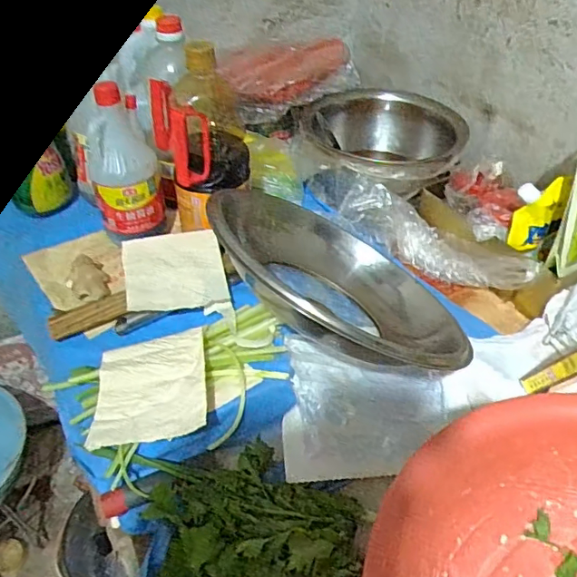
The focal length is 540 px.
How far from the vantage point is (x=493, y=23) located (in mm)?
839

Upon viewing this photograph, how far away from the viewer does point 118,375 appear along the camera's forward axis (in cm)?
55.8

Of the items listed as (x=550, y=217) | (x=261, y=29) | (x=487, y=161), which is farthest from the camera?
(x=261, y=29)

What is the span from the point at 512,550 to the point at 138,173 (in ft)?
1.849

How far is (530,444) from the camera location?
1.264 feet

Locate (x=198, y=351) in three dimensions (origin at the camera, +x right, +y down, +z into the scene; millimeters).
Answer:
(-100, 70, 596)

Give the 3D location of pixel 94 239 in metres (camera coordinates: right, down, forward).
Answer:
(-0.264, -0.067, 0.731)

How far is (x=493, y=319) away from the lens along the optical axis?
2.451 ft

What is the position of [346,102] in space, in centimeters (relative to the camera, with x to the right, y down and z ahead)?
(9.9, -31.8, 91.9)

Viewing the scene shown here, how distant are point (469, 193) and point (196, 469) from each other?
0.562m

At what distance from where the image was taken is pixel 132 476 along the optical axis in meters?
0.535

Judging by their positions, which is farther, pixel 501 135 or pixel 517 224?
pixel 501 135

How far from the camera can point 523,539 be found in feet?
1.302

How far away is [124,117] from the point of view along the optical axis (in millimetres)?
679

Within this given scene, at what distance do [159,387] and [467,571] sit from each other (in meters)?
0.324

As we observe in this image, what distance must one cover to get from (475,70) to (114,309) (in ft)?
2.283

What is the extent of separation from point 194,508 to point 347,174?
1.792 ft

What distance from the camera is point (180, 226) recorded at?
2.561ft

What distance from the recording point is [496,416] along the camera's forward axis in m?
0.373

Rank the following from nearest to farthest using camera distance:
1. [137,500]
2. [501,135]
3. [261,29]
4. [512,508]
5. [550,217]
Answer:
[512,508] → [137,500] → [550,217] → [501,135] → [261,29]

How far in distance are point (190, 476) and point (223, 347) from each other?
5.47 inches

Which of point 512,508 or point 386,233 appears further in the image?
point 386,233

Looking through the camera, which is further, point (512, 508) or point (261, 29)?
point (261, 29)
